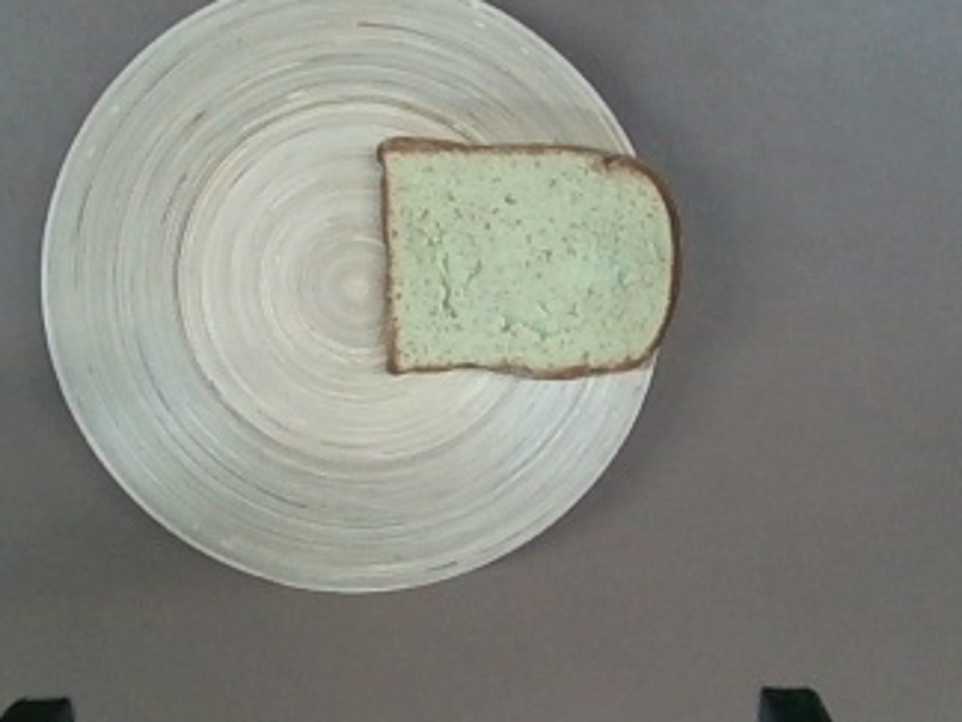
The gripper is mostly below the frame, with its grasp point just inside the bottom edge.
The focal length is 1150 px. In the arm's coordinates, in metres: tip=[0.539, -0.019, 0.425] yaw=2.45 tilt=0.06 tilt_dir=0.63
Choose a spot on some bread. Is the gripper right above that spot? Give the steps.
Bread: at (529, 251)
Spot straight below the gripper: (486, 294)
Error right in the image: about 0.021 m
Error up in the image: about 0.021 m
Image right, in the arm's axes = (cos(yaw), sin(yaw)) = (cos(2.45), sin(2.45)) = (-0.770, 0.638)
Image up, in the arm's axes = (-sin(yaw), cos(yaw)) = (-0.638, -0.770)
Move = error right * image right + error up * image up = 0.021 * (-0.770, 0.638) + 0.021 * (-0.638, -0.770) = (-0.030, -0.003) m
Goal = tip + move = (0.539, -0.019) + (-0.030, -0.003) = (0.509, -0.022) m
Length of the move = sqrt((-0.030)^2 + (-0.003)^2) = 0.030 m
Lined up (within 0.02 m)? 0.030 >= 0.02, so no
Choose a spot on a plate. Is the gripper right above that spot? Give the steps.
Plate: at (212, 230)
Spot straight below the gripper: (486, 294)
Error right in the image: about -0.137 m
Error up in the image: about 0.032 m
Image right, in the arm's axes = (cos(yaw), sin(yaw)) = (cos(2.45), sin(2.45)) = (-0.770, 0.638)
Image up, in the arm's axes = (-sin(yaw), cos(yaw)) = (-0.638, -0.770)
Move = error right * image right + error up * image up = -0.137 * (-0.770, 0.638) + 0.032 * (-0.638, -0.770) = (0.085, -0.112) m
Goal = tip + move = (0.539, -0.019) + (0.085, -0.112) = (0.624, -0.131) m
Length of the move = sqrt(0.085^2 + (-0.112)^2) = 0.141 m
Lined up (within 0.02 m)? 0.141 >= 0.02, so no
